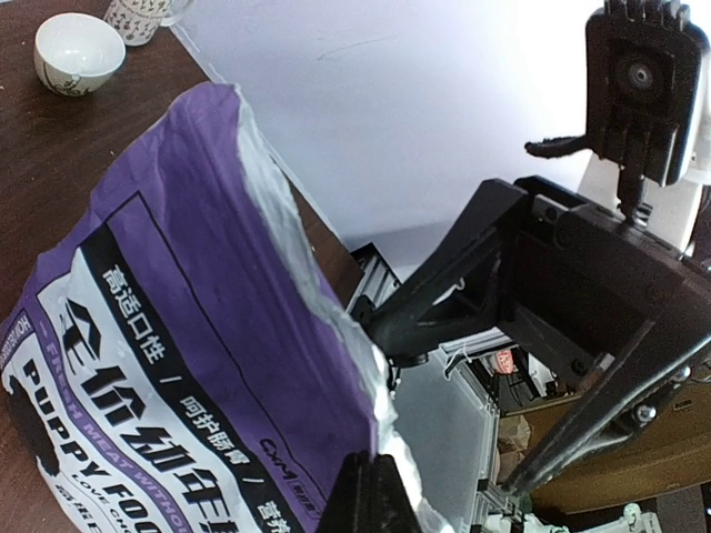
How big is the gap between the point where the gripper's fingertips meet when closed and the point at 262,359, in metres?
0.04

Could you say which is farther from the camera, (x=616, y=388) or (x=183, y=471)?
(x=183, y=471)

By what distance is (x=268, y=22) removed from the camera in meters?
0.51

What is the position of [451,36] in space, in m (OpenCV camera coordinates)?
(0.128, -0.359, 0.468)

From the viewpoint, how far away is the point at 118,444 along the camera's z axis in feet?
0.39

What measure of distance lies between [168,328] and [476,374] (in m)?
0.90

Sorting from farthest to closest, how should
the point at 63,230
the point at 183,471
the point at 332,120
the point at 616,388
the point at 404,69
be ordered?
the point at 332,120 > the point at 404,69 > the point at 63,230 > the point at 183,471 > the point at 616,388

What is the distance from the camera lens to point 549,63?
45.4 centimetres

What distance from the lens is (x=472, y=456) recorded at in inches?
29.23

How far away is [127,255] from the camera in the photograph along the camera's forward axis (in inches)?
3.94

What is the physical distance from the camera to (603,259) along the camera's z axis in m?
0.12

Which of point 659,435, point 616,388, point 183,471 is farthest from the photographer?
point 659,435

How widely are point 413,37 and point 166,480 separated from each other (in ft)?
1.95

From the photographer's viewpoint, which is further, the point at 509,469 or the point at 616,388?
the point at 509,469

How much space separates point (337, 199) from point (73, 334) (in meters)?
0.60

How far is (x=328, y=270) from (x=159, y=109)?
0.36 meters

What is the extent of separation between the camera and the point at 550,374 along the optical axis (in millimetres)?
1243

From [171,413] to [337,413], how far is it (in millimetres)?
65

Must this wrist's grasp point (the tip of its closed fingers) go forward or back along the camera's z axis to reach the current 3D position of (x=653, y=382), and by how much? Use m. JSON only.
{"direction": "back", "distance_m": 0.019}

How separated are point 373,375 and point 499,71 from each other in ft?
1.81

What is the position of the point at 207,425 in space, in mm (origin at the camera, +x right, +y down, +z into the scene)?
(-56, 52, 116)

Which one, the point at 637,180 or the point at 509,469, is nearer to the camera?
the point at 637,180

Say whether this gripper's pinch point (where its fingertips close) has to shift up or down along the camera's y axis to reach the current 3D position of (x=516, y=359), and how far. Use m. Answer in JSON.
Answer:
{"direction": "down", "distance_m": 0.230}

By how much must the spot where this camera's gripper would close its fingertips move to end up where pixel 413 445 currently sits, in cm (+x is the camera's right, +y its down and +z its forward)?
(8.2, 23.8, 50.6)

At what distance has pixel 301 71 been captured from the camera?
1.823ft

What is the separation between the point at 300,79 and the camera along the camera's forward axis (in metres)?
0.56

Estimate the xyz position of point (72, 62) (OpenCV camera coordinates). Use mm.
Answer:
(-366, -268, 313)
